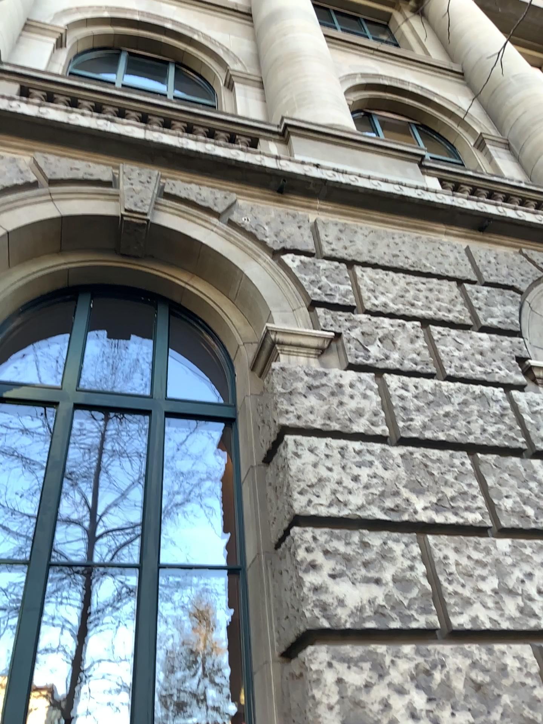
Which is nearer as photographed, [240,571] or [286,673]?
[286,673]

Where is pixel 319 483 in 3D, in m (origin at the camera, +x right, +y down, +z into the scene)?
(0.25, 0.64, 2.99)

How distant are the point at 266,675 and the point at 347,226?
3154 millimetres

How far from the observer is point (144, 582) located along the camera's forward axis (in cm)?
300

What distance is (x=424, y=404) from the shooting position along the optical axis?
3551 mm

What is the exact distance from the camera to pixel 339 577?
2.64 metres

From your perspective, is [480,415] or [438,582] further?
[480,415]

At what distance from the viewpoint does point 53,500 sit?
3197mm

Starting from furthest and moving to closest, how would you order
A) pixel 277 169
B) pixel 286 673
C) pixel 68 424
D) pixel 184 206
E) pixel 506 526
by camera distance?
pixel 277 169 > pixel 184 206 > pixel 68 424 > pixel 506 526 > pixel 286 673

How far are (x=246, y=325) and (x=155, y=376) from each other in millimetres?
691

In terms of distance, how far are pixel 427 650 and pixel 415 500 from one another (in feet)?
2.34

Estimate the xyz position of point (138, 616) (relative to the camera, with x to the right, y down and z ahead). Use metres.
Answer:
(-0.63, 1.26, 2.90)

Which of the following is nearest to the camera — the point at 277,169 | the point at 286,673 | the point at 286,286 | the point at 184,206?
the point at 286,673

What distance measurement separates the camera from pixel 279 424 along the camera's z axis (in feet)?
10.5

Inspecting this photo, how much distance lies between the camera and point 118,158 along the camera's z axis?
4.37 m

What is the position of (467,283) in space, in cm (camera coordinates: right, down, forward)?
(148, -54, 454)

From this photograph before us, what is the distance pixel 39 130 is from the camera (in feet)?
13.8

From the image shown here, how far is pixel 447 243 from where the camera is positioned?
16.0ft

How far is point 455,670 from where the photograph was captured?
254 cm

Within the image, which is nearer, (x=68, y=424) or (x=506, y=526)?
(x=506, y=526)

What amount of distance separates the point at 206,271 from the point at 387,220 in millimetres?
1604

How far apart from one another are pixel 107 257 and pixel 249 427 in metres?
1.51

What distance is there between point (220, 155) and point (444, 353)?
7.42ft
